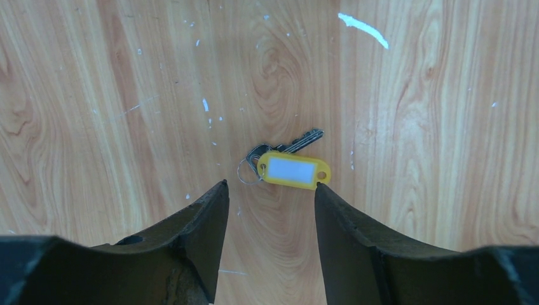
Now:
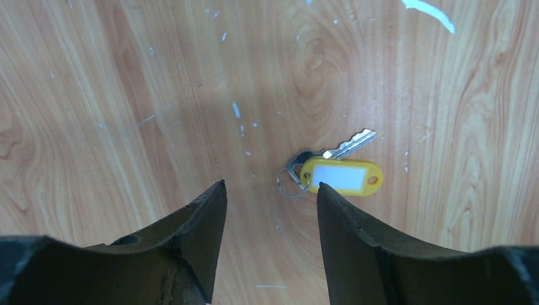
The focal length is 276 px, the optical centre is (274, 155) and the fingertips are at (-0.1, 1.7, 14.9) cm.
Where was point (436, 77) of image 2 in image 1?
[374, 85]
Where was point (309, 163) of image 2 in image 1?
[265, 155]
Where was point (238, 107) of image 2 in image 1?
[207, 102]
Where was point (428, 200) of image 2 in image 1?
[374, 198]
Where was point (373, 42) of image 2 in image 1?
[319, 53]
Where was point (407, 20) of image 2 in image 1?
[348, 36]
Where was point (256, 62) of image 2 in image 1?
[223, 65]
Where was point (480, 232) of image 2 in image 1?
[424, 234]
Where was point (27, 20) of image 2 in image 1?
[46, 22]
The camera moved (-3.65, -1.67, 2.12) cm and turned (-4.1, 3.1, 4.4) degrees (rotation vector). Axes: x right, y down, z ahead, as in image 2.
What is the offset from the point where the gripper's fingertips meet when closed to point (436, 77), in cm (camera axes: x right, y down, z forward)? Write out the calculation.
In image 1: (374, 85)
Lens distortion: small
Without the rotation = (374, 85) rotated by (4.1, -3.1, -4.4) degrees = (353, 58)
Parallax in x = 353 - 436 = -83 px
Pixels from centre = 353 - 274 = 79 px
Depth = (focal length * move right - pixels from centre * move ahead) / parallax = (276 * (-3.65) - 79 * 2.12) / (-83) = (-1007.4 - 167.48) / (-83) = -1174.88 / (-83) = 14.2 cm
Right of the camera = (x - centre x) * depth / focal length = (436 - 274) * 14.2 / 276 = 8.3 cm
Down from the camera = (y - centre y) * depth / focal length = (77 - 155) * 14.2 / 276 = -4.0 cm
From the fingertips = (right, down, depth) - fingertips = (8.3, -4.0, 14.2) - (-0.1, 1.7, 14.9) = (8.4, -5.7, -0.7) cm
Would closing now pinch that exact spot? no
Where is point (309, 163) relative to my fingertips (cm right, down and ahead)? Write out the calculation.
In image 1: (265, 155)
Lens distortion: small
Without the rotation = (265, 155) rotated by (4.1, -3.1, -4.4) degrees = (249, 136)
Parallax in x = 249 - 309 = -60 px
Pixels from centre = 249 - 274 = -25 px
Depth = (focal length * move right - pixels from centre * move ahead) / parallax = (276 * (-3.65) - (-25) * 2.12) / (-60) = (-1007.4 - (-53)) / (-60) = -954.4 / (-60) = 15.9 cm
Right of the camera = (x - centre x) * depth / focal length = (309 - 274) * 15.9 / 276 = 2.0 cm
Down from the camera = (y - centre y) * depth / focal length = (163 - 155) * 15.9 / 276 = 0.5 cm
From the fingertips = (right, down, depth) - fingertips = (2.0, 0.5, 15.9) - (-0.1, 1.7, 14.9) = (2.1, -1.2, 1.0) cm
Would closing now pinch that exact spot? no
